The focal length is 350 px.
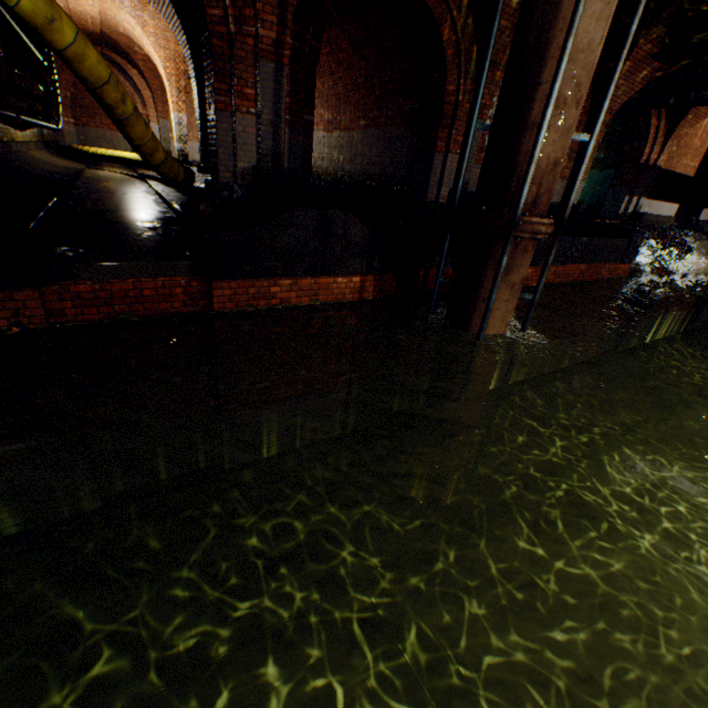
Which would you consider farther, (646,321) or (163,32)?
(646,321)

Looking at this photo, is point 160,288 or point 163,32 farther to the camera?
point 163,32

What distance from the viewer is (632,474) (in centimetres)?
923

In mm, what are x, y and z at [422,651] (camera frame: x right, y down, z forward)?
(980, 4277, 5098)

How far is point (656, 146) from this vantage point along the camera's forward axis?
42.3 ft

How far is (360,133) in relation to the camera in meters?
11.9

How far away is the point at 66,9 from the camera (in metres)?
12.0

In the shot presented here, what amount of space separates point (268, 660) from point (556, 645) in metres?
4.40

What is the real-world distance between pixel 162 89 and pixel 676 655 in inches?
972

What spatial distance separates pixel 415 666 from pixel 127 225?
7.46 m

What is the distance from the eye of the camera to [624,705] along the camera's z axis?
4949mm

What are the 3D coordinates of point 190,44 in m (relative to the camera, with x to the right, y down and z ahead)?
(-4.16, -7.89, 9.03)

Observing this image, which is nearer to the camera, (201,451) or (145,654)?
(145,654)

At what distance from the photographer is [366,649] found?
16.5 ft

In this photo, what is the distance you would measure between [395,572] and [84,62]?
846 cm

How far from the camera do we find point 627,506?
8.27 m

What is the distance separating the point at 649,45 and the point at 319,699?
15.0 meters

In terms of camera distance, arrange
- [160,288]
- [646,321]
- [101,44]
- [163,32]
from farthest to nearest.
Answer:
[101,44], [646,321], [163,32], [160,288]

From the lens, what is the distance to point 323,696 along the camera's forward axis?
4.65 meters

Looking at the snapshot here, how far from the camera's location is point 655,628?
5.87 meters

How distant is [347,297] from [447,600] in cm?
536

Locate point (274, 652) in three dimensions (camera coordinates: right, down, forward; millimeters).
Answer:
(-1093, 4119, 4891)

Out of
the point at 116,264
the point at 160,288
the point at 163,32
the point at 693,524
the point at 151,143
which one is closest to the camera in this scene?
the point at 116,264
